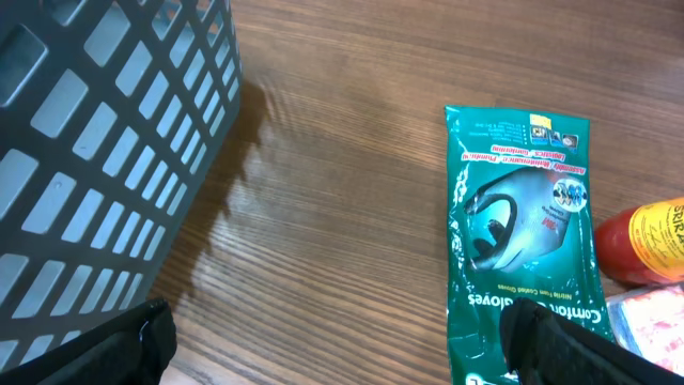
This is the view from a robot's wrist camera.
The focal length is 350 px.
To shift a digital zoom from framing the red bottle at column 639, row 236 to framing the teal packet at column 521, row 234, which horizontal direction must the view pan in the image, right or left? left
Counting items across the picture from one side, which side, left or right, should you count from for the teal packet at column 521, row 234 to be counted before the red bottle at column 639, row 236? left
